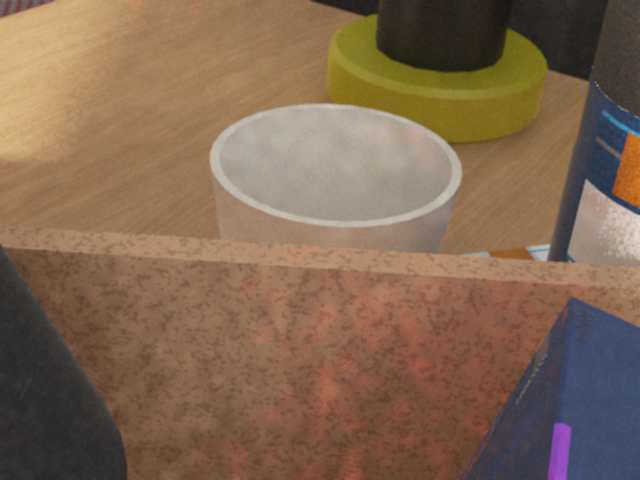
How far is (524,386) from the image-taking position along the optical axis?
0.191 meters

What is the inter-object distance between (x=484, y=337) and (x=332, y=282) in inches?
1.63

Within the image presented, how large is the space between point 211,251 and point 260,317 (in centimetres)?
2.1

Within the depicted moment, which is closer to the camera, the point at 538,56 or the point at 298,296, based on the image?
the point at 298,296

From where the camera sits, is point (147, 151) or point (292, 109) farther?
point (147, 151)

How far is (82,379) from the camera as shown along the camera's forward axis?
16.8cm

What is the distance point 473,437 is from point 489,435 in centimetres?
4.4

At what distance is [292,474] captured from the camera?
258 mm

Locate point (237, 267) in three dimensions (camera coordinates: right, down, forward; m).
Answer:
(-0.020, 0.007, 0.219)

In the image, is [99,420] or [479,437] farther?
[479,437]

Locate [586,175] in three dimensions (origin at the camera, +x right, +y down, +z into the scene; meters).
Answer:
(0.073, -0.018, 0.251)

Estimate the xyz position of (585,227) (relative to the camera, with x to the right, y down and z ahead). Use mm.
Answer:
(74, -3, 254)

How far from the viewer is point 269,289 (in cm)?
22.2

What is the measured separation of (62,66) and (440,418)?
0.438 meters

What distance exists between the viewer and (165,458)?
0.840 feet

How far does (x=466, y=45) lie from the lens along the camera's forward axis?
0.530 metres

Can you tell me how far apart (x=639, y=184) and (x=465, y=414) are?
2.96 inches

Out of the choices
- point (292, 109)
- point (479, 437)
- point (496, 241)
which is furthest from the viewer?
point (496, 241)

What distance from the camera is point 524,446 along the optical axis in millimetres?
167

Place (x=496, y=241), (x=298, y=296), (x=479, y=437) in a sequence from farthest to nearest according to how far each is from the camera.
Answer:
(x=496, y=241) > (x=479, y=437) > (x=298, y=296)

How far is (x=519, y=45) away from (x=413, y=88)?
0.103 m

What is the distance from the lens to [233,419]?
24.7 cm

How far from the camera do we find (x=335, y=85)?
55.9cm
